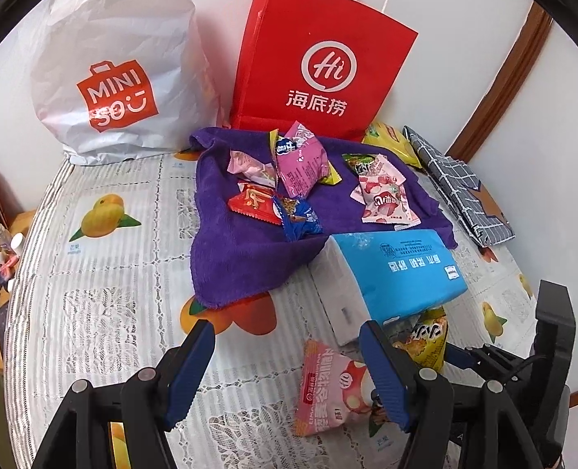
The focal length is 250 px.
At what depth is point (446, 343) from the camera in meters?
0.192

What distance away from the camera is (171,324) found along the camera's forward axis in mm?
180

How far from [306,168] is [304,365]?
0.213 metres

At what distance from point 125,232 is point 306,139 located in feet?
0.766

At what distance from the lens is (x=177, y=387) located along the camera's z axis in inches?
2.57

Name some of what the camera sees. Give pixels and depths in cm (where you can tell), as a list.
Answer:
- white plastic bag [116,70]
- red paper bag [320,57]: 29.0 cm
- fruit-print tablecloth [99,302]: 17.0 cm
- purple towel [234,257]: 19.9 cm
- pink snack packet [332,388]: 16.5 cm

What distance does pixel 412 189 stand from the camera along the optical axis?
0.389 meters

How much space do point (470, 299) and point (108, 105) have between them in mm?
559

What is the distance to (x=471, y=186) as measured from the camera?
0.548 metres

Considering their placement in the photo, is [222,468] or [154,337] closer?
[222,468]

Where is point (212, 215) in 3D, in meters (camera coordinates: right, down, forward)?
(-0.071, -0.019, 0.225)

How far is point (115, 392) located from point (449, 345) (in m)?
0.258

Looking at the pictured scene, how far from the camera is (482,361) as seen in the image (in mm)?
158

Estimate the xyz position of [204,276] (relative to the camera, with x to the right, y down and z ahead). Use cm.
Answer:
(-6.9, 3.4, 19.5)

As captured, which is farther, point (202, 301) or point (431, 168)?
point (431, 168)

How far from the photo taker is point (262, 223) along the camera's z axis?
0.253 meters

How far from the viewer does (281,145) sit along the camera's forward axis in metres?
0.303
